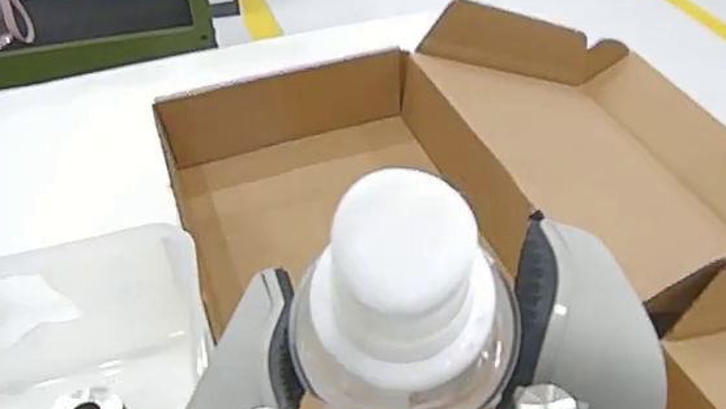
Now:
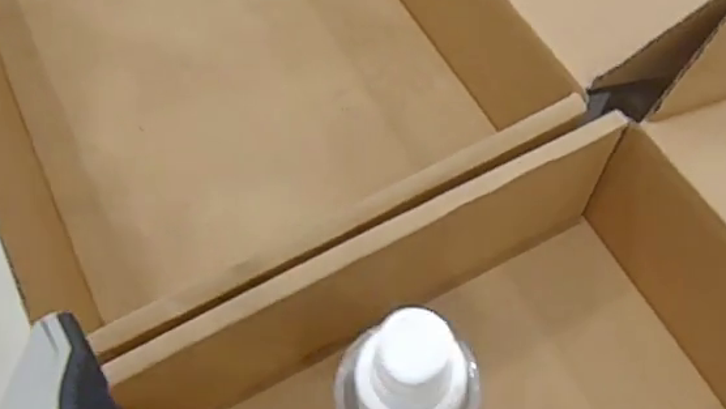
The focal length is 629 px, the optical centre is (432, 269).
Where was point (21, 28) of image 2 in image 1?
[219, 234]
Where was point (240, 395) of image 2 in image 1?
out of view
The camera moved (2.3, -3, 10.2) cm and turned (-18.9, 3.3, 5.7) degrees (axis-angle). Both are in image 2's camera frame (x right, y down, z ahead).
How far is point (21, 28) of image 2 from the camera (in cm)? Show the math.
Match in image 1: (219, 234)
Lens distortion: too large to triangulate
Depth: about 32.6 cm
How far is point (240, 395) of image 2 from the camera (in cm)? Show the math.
Match in image 1: out of view, so can't triangulate
Depth: about 25.0 cm
